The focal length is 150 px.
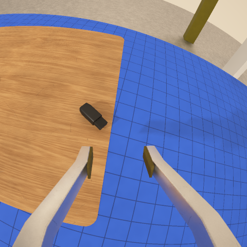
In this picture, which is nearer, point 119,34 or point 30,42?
point 30,42

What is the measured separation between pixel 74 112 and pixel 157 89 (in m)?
0.144

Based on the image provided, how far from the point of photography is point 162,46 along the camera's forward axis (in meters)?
0.337

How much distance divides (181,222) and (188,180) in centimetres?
5.9

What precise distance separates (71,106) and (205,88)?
0.276 m

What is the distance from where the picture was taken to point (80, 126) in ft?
0.623

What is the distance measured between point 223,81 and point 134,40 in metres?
0.256

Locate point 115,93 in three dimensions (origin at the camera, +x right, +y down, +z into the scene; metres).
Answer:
(-0.012, -0.046, 0.229)

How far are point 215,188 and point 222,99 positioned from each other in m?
0.203

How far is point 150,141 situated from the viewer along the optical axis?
205mm

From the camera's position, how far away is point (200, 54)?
1.884 metres

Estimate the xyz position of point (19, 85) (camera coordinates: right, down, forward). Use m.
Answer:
(-0.159, -0.059, 0.194)

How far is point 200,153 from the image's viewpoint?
218 mm

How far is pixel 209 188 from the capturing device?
0.193m

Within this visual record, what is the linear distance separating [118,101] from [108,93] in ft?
0.065

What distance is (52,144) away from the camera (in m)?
0.170

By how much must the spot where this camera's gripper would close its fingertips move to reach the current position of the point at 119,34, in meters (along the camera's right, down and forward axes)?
(0.000, -0.235, 0.179)

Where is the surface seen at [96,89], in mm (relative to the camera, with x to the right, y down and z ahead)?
(-39, -50, 223)

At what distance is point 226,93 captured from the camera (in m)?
0.320

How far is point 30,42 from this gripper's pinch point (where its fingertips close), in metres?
0.289

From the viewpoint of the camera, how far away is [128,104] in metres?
0.225
